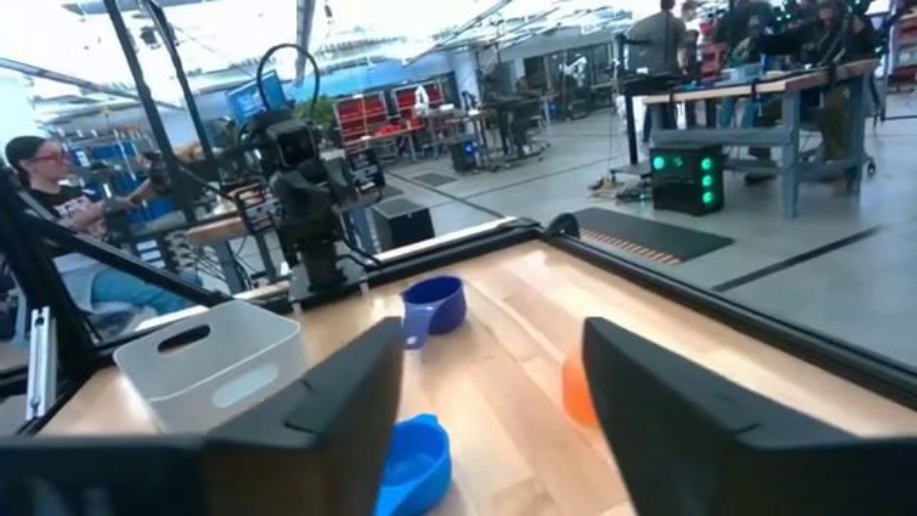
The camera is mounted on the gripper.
how much further does the gripper need to advance to be level with the blue cup at (409,459)
Reply in plain English. Measured along the approach axis, the fingertips are short of the blue cup at (409,459) by 6.8 in.
How far are you from the purple cup at (434,304)? Measure from the fingertips. Reply in plain English. The purple cup at (434,304) lies roughly 16.2 in from the fingertips.
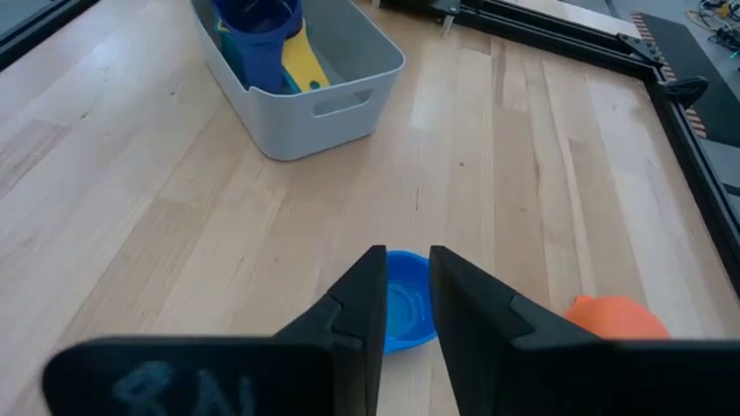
how much further does the gripper need to advance to be level with the blue cup
Reply in plain English. Measured along the approach axis, the fingertips are short of the blue cup by 5.2 in.
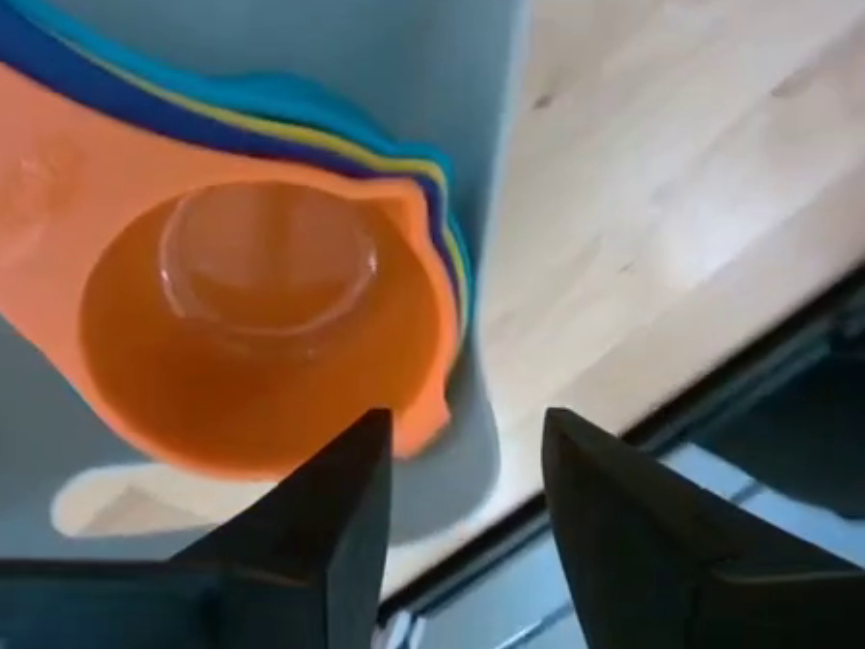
how much further does the gripper need to advance to be level with the coral-orange plastic measuring cup at (257,327)
Reply in plain English. Measured along the approach axis, the fingertips are short of the coral-orange plastic measuring cup at (257,327) by 2.9 in.
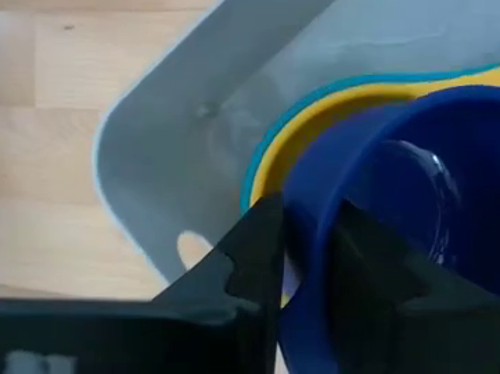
how much further does the gripper need to advance to be level with the purple measuring cup at (472,223)
Reply in plain English. Measured along the approach axis, the fingertips are short of the purple measuring cup at (472,223) by 1.2 in.
